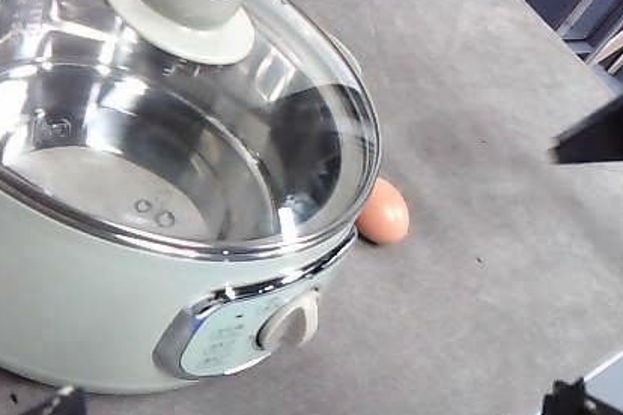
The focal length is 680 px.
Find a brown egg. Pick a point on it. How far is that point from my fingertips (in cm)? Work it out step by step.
Where the fingertips would meet: at (317, 407), depth ≈ 13.3 cm
Brown egg: at (385, 220), depth ≈ 53.0 cm
Forward = object depth - fingertip depth = 53.0 - 13.3 = 39.7 cm
Right of the fingertips ≈ 5.3 cm
Down from the fingertips ≈ -6.6 cm
Straight-line distance = √(forward² + right² + down²) = √(39.7² + 5.3² + (-6.6)²) = 40.6 cm
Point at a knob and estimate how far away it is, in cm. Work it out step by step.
Position in the image: (292, 325)
Edge pixels: (261, 347), (317, 308)
Apparent span = √((317 - 261)² + (347 - 308)²) = 68 px
Actual span ≈ 3.4 cm
Depth = focal length · actual span / apparent span = 680 · 3.4 / 68 = 34.0 cm
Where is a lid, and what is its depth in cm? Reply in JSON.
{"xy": [249, 133], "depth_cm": 42.9}
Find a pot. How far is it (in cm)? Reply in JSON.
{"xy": [112, 185], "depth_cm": 44.1}
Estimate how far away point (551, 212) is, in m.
0.70
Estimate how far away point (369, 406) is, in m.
0.44
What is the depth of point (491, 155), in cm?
71.6
